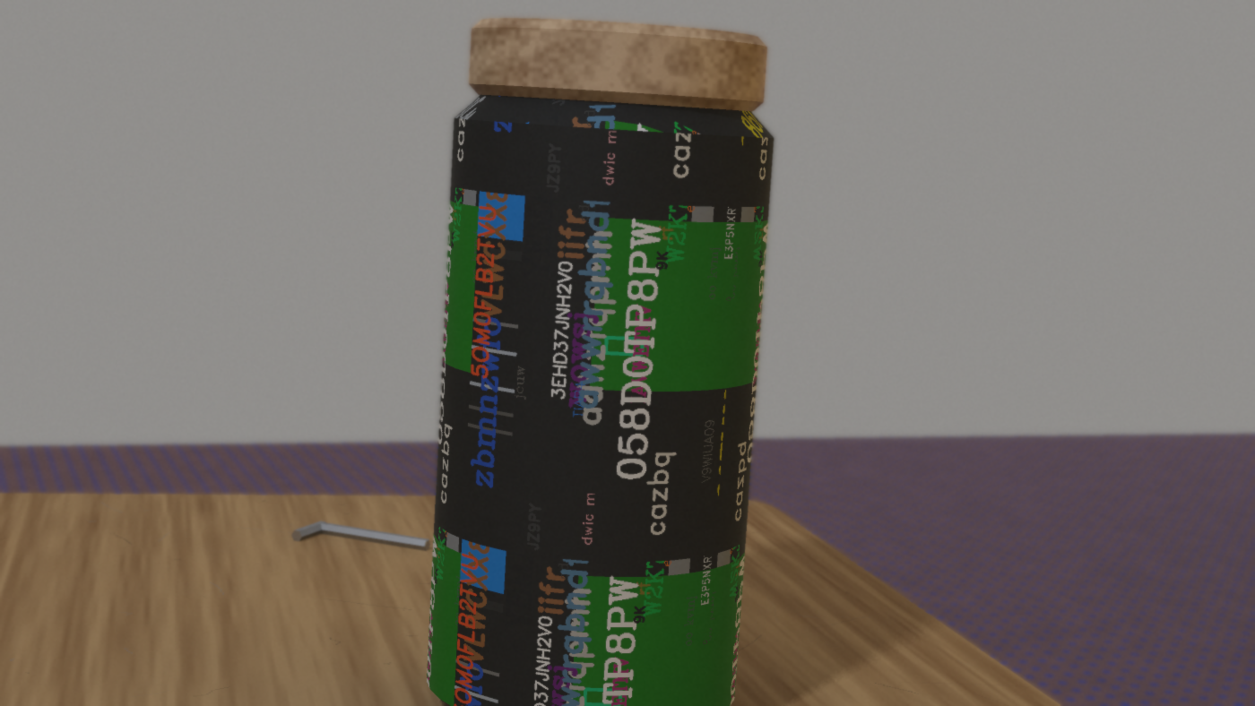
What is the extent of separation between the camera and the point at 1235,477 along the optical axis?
16.986 ft

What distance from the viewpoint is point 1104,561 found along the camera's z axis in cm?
403.7

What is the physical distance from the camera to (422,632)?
0.434 m

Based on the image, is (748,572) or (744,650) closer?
(744,650)

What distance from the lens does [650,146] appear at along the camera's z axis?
0.338 m

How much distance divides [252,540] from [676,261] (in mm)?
217

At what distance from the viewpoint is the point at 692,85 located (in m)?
0.342

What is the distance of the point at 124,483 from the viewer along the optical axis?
4.214 metres

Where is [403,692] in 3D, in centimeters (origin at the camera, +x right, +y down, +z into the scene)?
(-4.8, 7.3, 39.0)

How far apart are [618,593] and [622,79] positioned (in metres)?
0.098

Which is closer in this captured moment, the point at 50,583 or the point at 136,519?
the point at 50,583

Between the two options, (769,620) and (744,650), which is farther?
(769,620)

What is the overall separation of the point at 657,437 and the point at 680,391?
0.010m

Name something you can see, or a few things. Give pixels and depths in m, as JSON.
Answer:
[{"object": "jar", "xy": [599, 365], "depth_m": 0.343}]

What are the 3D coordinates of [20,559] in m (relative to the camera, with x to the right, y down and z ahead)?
(-0.161, 0.055, 0.478)

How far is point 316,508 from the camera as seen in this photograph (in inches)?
21.97

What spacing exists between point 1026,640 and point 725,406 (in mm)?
3139

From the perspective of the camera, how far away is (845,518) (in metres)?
4.316
